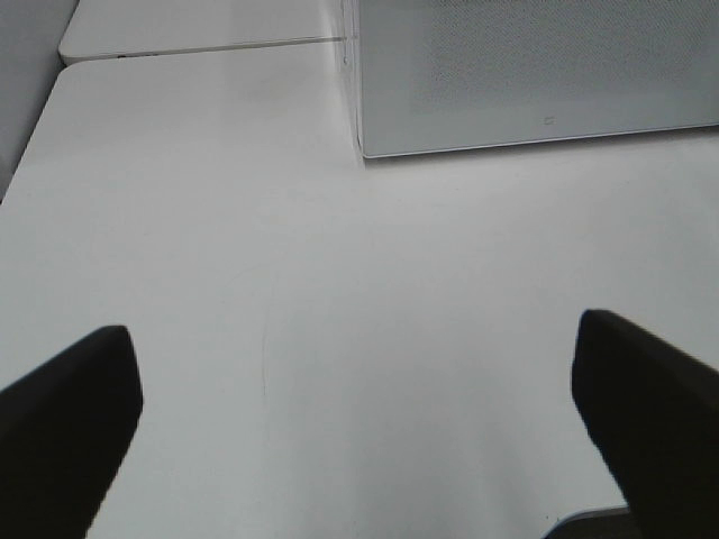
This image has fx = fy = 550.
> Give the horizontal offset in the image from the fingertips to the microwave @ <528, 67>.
Close to 14.7 centimeters right.
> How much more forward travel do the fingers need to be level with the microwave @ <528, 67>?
Close to 38.0 centimeters.
